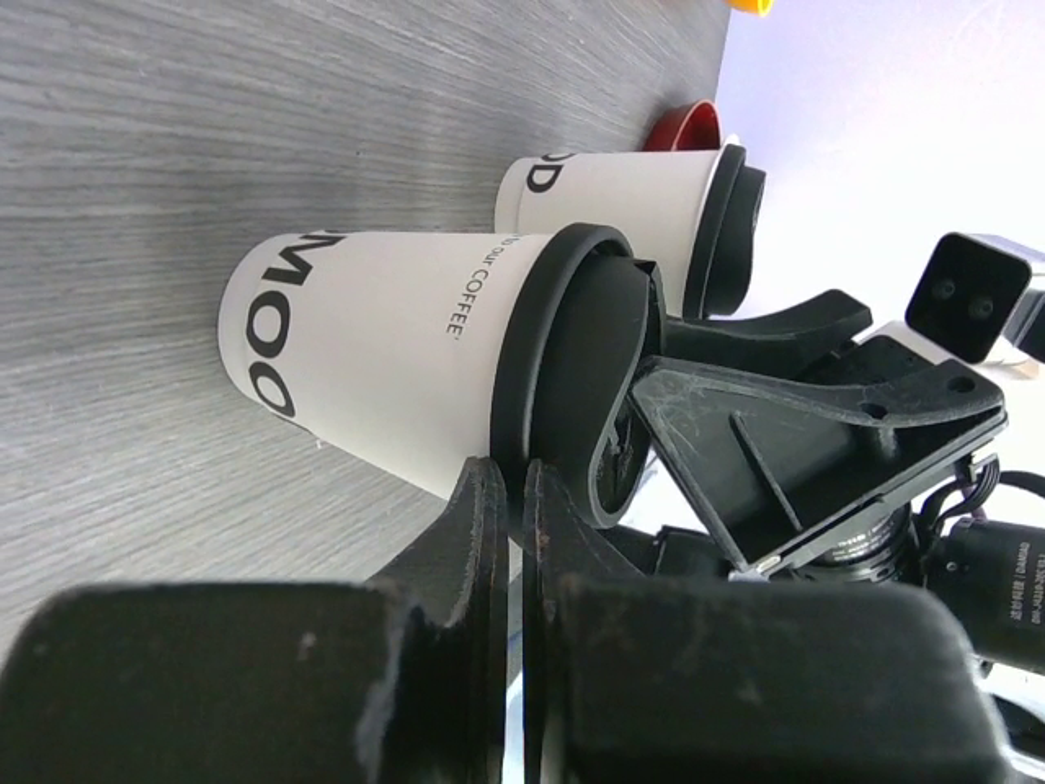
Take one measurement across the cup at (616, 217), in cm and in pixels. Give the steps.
True span: about 12.9 cm
Opposite edges: (496, 201), (752, 237)
Apparent span = sqrt((752 - 496)^2 + (237 - 201)^2) = 259 px
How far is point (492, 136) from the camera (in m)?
0.32
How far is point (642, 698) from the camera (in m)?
0.03
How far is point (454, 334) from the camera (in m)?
0.15
